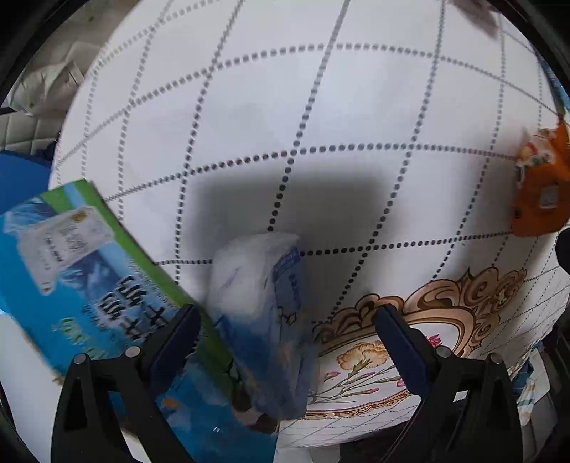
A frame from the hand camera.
[request] Now determine: the point at <277, 225> or the point at <244, 313>, which is farther from the camera? Reply in plain English.
[reply] The point at <277, 225> sits farther back.
[request] Please compare the point at <320, 415> and the point at <343, 284> and say which is nearer to the camera. Reply in plain English.
[reply] I'd say the point at <343, 284>.
[request] Find the depth of the point at <430, 265>. Reply in plain English.
[reply] 10.9 cm.
[request] What's the distance from my viewpoint to the point at <184, 110>? Reply in plain English.
[reply] 8.8 cm, roughly.
[request] Estimate how far from the lens the point at <123, 122> is. Reply in plain English.
[reply] Estimated at 9.0 cm.
[request] If I drew a straight line from the point at <277, 225> to the point at <343, 284>, how long would it be? Reply in plain English.
[reply] My estimate is 5.1 cm.
